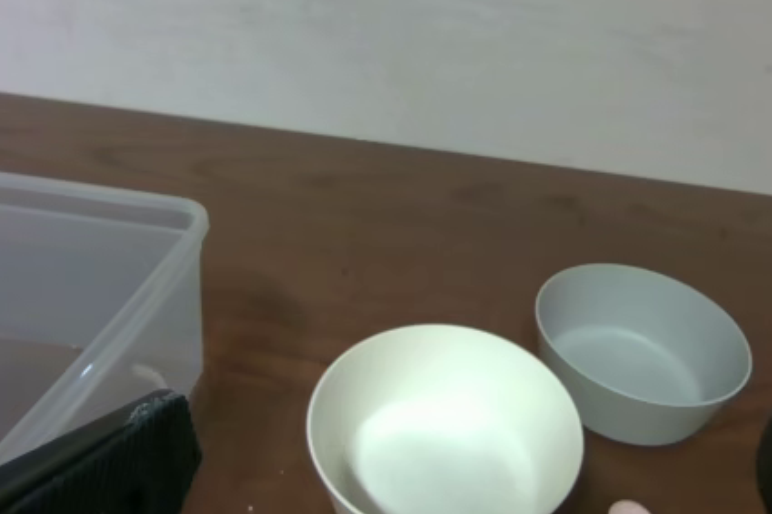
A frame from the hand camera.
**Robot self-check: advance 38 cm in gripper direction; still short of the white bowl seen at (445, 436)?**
No

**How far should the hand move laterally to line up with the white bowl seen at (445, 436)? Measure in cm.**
Left 1.2 cm

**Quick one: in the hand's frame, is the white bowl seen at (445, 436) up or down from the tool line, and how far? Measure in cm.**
Down 14.9 cm

